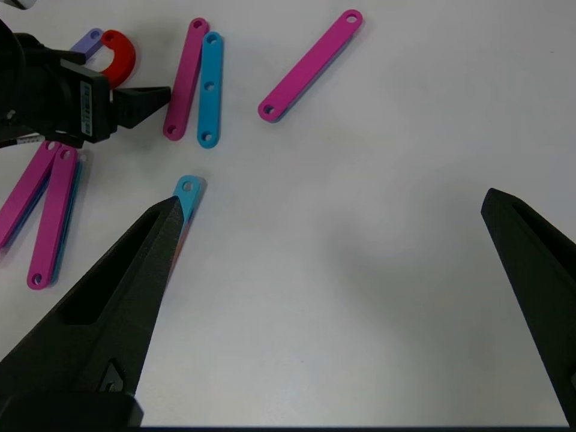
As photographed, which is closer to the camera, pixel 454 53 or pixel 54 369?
pixel 54 369

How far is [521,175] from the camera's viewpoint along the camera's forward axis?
0.976 feet

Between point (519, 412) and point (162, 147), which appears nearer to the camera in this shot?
point (519, 412)

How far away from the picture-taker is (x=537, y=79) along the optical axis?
317 mm

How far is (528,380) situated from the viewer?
0.257 metres

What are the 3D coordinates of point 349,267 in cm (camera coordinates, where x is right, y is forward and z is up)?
(4.8, 30.0, -4.0)

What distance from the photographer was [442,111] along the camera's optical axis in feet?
1.060

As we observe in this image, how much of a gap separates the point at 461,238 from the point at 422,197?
43 millimetres

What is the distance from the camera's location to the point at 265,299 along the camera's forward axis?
0.996 ft

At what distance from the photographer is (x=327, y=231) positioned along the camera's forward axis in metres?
0.311

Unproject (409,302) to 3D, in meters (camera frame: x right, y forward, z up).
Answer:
(0.090, 0.285, -0.064)

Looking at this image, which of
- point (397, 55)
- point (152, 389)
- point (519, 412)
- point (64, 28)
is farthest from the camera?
point (64, 28)

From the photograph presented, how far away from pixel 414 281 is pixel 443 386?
0.075 meters

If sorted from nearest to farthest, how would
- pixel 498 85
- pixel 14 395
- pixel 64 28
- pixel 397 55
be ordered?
pixel 14 395 → pixel 498 85 → pixel 397 55 → pixel 64 28

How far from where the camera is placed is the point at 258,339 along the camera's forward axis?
296 millimetres

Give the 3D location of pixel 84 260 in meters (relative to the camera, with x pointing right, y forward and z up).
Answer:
(-0.175, 0.340, -0.038)

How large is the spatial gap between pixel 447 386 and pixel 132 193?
296 millimetres

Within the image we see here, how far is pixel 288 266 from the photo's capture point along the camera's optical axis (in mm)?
308

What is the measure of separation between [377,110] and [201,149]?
157 mm

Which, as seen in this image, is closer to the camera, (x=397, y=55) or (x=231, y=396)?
(x=231, y=396)

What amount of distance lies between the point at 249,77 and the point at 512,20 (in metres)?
0.239

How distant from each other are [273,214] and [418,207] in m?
0.116

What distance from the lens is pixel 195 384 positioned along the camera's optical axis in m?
0.295
